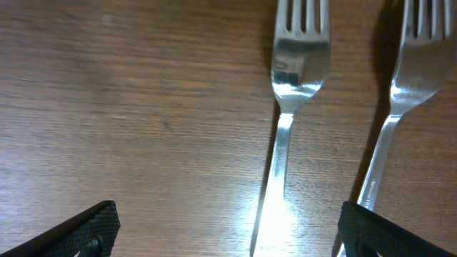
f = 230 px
Pointing the TCP at the fork located at (425, 53) means moving it in the image up.
Measured against the claw, the fork located at (425, 53) lies right.
Moving straight along its axis, the tool tip reaches the level of the fork located at (425, 53) after 0.041 m.
